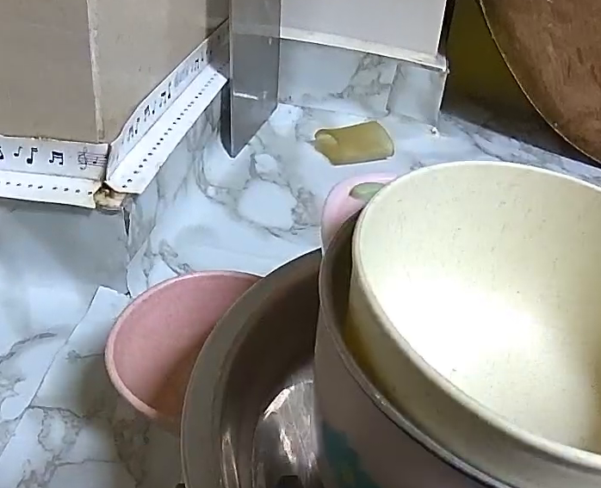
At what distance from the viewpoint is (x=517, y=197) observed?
0.584ft

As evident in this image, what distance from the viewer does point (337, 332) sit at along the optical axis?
5.33 inches

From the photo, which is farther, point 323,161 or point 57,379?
point 323,161

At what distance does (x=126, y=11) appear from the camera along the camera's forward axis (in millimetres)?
268

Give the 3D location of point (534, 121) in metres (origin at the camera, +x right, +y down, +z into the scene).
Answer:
(0.206, -0.112, 0.539)

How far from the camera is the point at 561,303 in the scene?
0.597 ft

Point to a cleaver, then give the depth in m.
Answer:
(256, 27), 0.419 m

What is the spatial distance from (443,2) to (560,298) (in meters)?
0.32

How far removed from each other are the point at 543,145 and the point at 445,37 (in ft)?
0.39

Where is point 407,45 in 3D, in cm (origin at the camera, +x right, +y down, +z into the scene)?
(8.1, -15.0, 46.4)

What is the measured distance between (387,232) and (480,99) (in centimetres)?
43.3

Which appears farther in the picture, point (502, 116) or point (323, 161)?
point (502, 116)

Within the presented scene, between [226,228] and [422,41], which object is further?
[422,41]

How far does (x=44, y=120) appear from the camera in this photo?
271mm

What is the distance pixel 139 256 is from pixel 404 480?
0.22 meters

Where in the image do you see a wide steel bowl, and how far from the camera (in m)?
[224, 449], 0.139 m

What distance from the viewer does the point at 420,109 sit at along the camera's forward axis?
481 millimetres

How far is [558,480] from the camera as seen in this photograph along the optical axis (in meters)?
0.10

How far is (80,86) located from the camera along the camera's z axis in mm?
258

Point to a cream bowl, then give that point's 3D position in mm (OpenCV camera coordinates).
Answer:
(555,329), at (77, 23, 182)
